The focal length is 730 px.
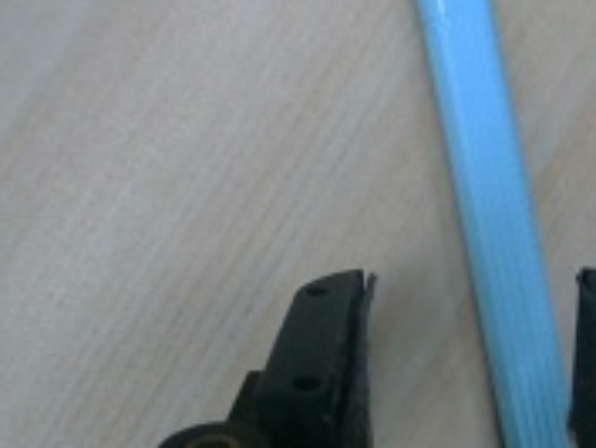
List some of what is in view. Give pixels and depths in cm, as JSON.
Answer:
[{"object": "toothbrush handle", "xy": [483, 176], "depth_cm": 12.3}]

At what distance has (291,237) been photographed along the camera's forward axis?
0.426 feet

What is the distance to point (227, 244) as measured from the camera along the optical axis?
130 mm

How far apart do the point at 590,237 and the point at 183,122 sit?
0.248ft

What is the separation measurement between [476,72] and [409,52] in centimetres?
1.4

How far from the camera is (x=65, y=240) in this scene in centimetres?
13.0

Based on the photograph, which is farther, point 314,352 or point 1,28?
point 1,28

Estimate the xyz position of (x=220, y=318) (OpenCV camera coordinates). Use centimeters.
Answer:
(-1.3, 1.6, 12.9)

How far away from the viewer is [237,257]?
0.426 feet

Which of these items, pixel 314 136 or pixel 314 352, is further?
pixel 314 136

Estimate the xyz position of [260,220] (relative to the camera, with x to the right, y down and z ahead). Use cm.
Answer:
(-0.6, 0.0, 13.0)

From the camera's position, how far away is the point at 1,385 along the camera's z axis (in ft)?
0.42

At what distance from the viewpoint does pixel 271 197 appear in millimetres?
131

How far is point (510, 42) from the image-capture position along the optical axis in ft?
0.43

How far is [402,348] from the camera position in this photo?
128 mm

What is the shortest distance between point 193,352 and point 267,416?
0.194 ft

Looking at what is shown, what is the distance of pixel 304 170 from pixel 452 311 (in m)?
0.04
